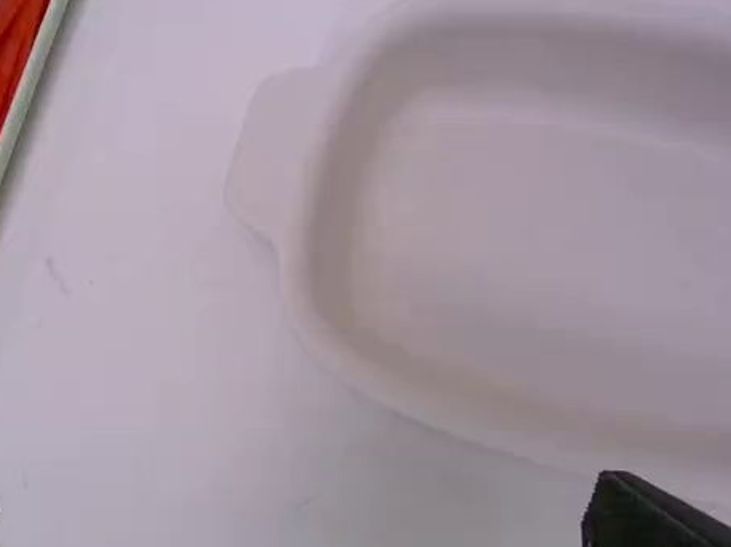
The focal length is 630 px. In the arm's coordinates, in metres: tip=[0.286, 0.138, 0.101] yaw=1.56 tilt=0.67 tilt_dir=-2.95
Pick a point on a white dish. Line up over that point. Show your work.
White dish: pixel (540, 246)
Where the gripper would land: (350, 456)
Error right in the image ≈ 0.071 m
Error up in the image ≈ 0.075 m
Image right, in the arm's axes = (cos(yaw), sin(yaw)) = (cos(1.56), sin(1.56)) = (0.011, 1.000)
Image up, in the arm's axes = (-sin(yaw), cos(yaw)) = (-1.000, 0.011)
Move = error right × image right + error up × image up = 0.071 × (0.011, 1.000) + 0.075 × (-1.000, 0.011) = (-0.074, 0.072) m
Target = tip + move = (0.286, 0.138) + (-0.074, 0.072) = (0.212, 0.210) m
Length of the move = √((-0.074)² + 0.072²) = 0.103 m
Already lined up (within 0.02 m)? 0.103 ≥ 0.02, so no
